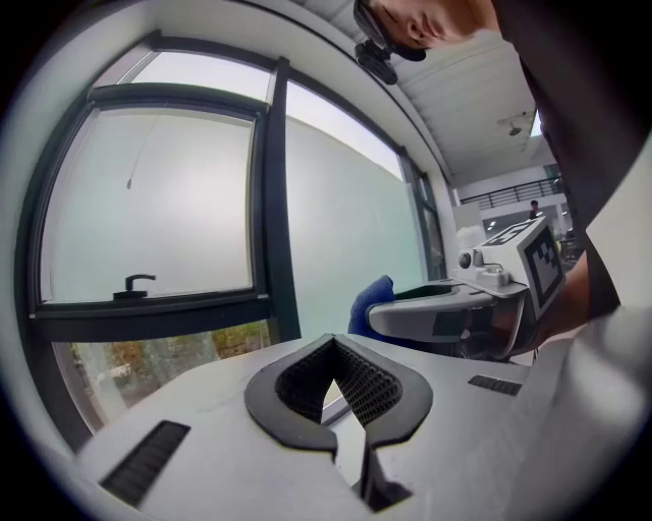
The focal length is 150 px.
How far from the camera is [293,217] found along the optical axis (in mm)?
570

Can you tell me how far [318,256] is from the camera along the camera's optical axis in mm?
635

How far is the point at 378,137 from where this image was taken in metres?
1.158

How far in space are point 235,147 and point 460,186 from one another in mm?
2957

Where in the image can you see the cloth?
[364,298]

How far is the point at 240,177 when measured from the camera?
0.500m

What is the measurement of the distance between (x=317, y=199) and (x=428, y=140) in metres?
1.685

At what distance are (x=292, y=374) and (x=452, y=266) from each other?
2498 mm

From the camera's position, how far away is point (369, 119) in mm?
1007

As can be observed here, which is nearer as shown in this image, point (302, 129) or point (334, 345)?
point (334, 345)

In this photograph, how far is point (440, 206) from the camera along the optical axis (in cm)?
184.4

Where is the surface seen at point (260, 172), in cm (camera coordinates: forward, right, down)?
(47.5, -24.7, -30.6)

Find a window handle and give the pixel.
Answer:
[129,284]

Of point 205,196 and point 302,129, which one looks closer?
point 205,196

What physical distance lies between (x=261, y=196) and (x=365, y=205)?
0.630 metres

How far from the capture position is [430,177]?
1845 millimetres

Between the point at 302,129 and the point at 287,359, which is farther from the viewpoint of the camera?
the point at 302,129

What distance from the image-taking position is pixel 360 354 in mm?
76

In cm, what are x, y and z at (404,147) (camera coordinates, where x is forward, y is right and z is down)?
(134.3, 80.7, -120.6)
